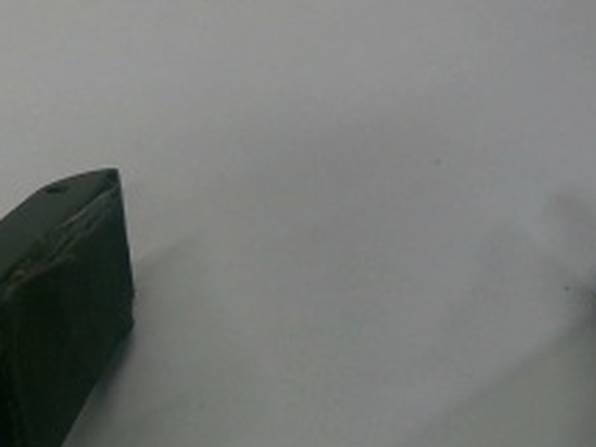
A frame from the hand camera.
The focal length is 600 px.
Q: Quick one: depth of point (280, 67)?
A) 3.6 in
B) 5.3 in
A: B
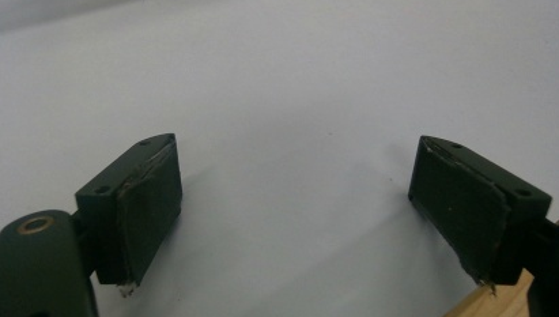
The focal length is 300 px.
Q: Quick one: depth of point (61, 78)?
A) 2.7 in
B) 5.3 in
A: B
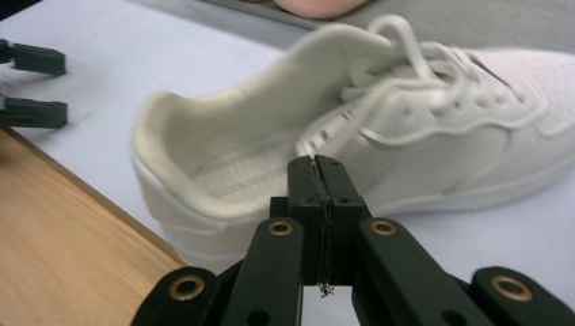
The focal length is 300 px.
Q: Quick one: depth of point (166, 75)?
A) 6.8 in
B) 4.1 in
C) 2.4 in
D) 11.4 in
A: D
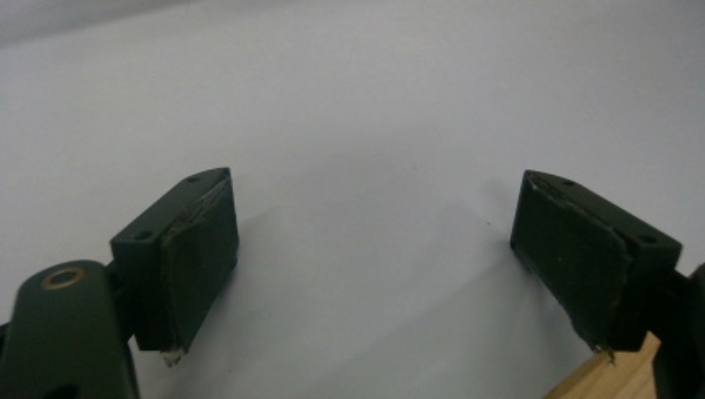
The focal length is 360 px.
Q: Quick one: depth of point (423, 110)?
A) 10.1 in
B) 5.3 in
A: B
